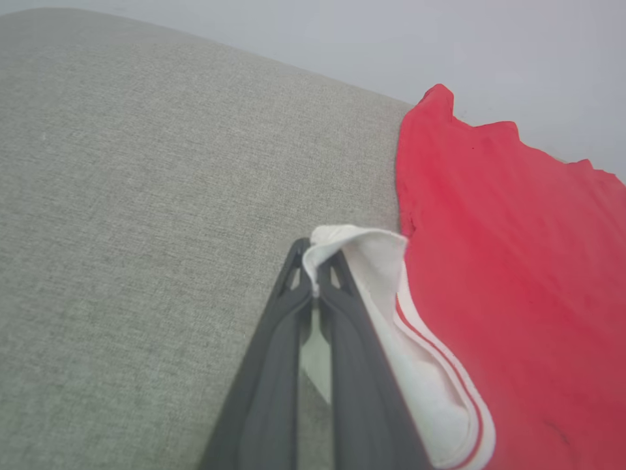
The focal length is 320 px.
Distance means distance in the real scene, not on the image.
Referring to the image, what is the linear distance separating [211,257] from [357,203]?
109 mm

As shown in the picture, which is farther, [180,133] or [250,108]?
[250,108]

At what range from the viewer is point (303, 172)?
0.783 ft

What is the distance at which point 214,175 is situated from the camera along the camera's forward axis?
0.706ft

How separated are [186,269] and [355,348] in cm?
12.8

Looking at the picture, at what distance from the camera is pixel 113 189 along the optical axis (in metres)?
0.19

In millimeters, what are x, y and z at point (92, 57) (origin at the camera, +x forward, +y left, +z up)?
(282, 200, 161)

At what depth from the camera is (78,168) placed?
195 millimetres

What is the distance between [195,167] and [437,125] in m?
0.26

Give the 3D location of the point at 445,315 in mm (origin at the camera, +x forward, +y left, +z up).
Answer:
(188, -79, -48)

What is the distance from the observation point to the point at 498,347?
0.18 meters

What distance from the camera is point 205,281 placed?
0.559 feet

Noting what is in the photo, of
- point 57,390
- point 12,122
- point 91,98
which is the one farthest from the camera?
point 91,98

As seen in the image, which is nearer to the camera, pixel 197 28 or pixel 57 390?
pixel 57 390

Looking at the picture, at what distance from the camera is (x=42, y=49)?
27.4 cm

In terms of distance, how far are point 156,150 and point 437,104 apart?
0.30m

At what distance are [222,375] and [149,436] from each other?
0.115 feet

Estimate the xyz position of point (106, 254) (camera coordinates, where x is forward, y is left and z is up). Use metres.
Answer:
(0.167, 0.107, -0.010)

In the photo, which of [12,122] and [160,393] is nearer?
[160,393]

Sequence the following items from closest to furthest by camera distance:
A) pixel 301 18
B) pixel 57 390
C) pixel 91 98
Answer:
pixel 57 390 → pixel 91 98 → pixel 301 18

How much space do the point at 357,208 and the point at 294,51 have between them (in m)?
0.44

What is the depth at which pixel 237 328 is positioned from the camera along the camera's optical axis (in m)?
0.16

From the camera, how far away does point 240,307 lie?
166 millimetres
